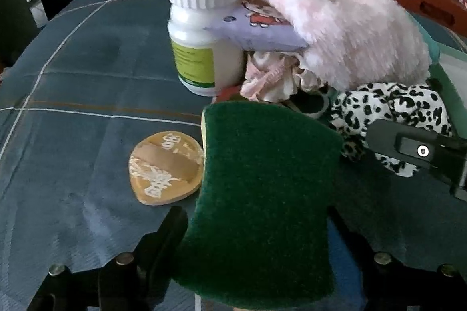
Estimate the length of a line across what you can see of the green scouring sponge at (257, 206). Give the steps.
True span ≈ 5.7 cm
Edge pixels: (197, 197), (327, 217)
Span in the image = √((327 - 197)² + (217 - 197)²) = 132 px
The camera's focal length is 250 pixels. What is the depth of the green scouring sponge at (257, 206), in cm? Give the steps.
Distance from the camera = focal length · true span / span in the image = 250 · 5.7 / 132 = 10.8 cm
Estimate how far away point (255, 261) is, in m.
0.089
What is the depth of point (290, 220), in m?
0.100
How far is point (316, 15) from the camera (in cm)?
11.0
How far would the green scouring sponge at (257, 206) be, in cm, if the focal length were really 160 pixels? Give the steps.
Distance from the camera = focal length · true span / span in the image = 160 · 5.7 / 132 = 6.9 cm
